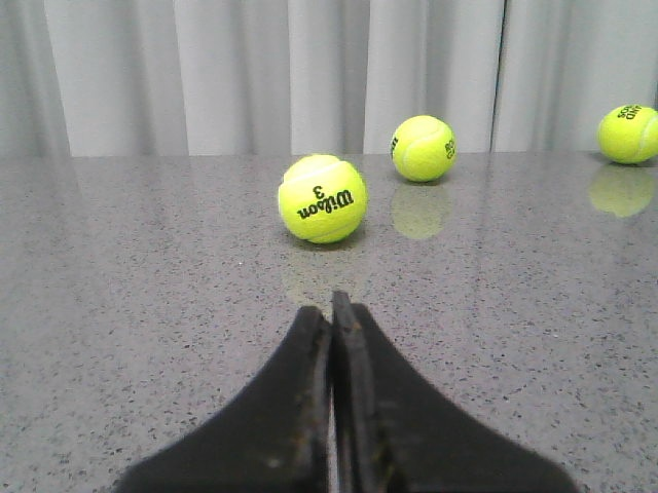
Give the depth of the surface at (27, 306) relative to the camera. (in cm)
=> 33.6 cm
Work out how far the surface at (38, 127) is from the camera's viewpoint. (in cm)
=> 68.9 cm
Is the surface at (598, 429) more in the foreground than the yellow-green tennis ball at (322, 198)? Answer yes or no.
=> yes
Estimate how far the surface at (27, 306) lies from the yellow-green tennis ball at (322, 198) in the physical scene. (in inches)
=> 8.3 in
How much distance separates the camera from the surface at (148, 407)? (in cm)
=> 24.0 cm
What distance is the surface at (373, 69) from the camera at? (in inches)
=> 24.7 in
